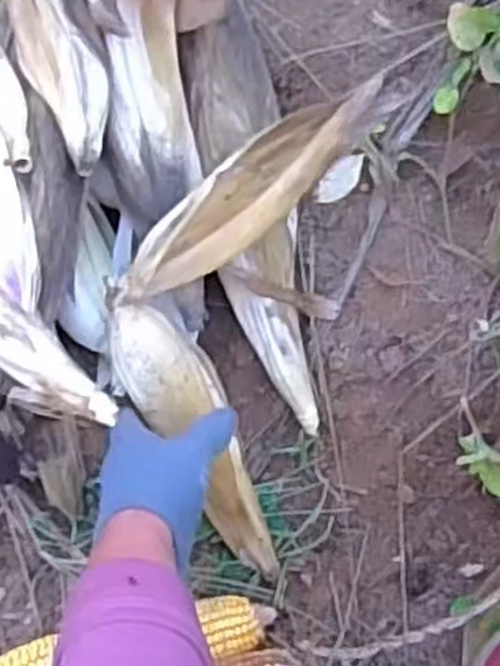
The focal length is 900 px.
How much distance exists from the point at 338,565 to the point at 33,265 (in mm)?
319

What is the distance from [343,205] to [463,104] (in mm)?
109

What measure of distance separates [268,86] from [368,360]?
202mm

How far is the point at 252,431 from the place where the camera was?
2.196ft

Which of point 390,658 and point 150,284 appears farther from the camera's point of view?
point 390,658

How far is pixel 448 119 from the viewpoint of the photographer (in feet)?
2.098

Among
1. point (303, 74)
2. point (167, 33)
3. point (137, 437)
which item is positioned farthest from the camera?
point (303, 74)

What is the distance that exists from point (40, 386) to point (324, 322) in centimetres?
23.5

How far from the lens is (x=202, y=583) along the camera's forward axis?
0.626m

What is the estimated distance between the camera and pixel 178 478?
49.4cm

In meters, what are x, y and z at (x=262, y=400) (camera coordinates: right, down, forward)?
(0.009, 0.050, 0.665)

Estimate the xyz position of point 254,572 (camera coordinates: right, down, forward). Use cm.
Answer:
(0.4, 17.4, 64.6)

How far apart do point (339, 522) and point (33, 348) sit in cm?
28.9

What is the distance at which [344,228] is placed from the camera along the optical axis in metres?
0.652

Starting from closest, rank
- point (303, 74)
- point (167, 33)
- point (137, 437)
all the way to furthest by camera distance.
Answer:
1. point (137, 437)
2. point (167, 33)
3. point (303, 74)

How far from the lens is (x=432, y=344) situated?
63.3 cm

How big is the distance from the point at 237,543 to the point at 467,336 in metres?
0.213

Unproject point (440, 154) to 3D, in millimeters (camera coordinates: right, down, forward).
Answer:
(130, -121, 641)

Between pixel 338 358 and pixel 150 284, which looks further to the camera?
pixel 338 358

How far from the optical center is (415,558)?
66.1cm

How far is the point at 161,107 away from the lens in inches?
23.12

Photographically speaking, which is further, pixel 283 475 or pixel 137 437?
pixel 283 475

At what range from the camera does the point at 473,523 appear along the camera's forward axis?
0.650 meters
